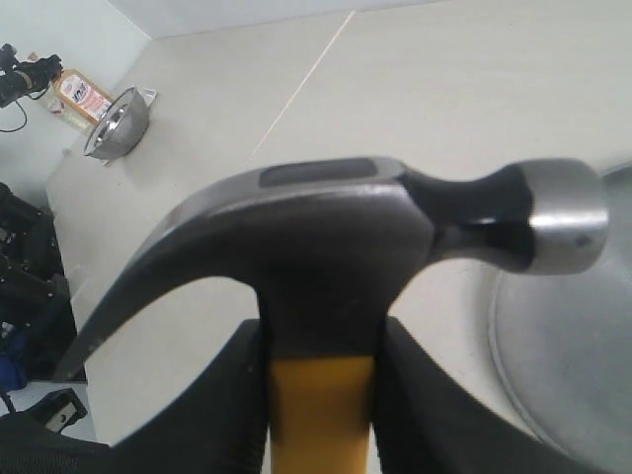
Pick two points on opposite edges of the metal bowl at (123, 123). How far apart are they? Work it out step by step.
True size ≈ 20.0 cm
Endpoints: (99, 158), (142, 98)
Size in pixels = √((142 − 99)² + (158 − 98)²) = 74 px
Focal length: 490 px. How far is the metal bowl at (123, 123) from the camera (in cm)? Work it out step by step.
Distance = focal length × true size ÷ size in pixels = 490 × 20.0 ÷ 74 = 132.4 cm
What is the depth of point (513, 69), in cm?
47.2
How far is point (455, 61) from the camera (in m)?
0.54
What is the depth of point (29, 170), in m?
1.96
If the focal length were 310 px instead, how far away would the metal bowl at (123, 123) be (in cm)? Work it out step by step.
Distance = focal length × true size ÷ size in pixels = 310 × 20.0 ÷ 74 = 83.8 cm
